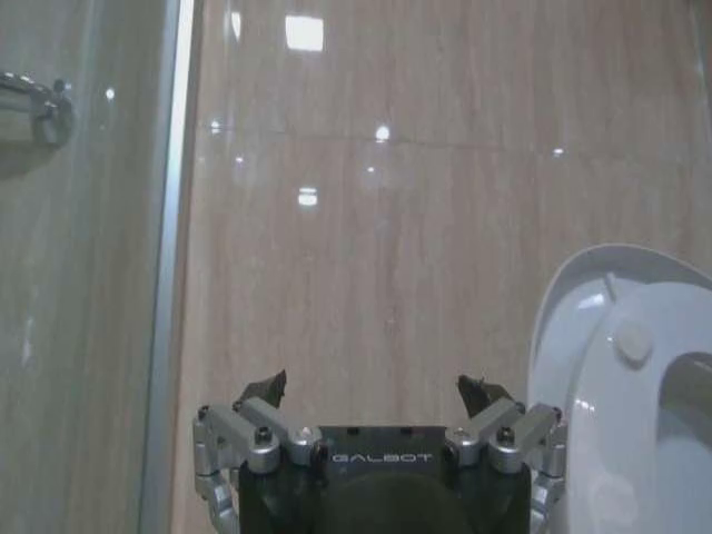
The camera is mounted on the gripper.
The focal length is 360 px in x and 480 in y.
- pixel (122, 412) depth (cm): 45.2
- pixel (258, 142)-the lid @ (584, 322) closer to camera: lid @ (584, 322)
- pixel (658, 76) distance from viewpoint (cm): 75.2
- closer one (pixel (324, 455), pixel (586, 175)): pixel (324, 455)
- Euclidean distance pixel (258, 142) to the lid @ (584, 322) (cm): 52.1
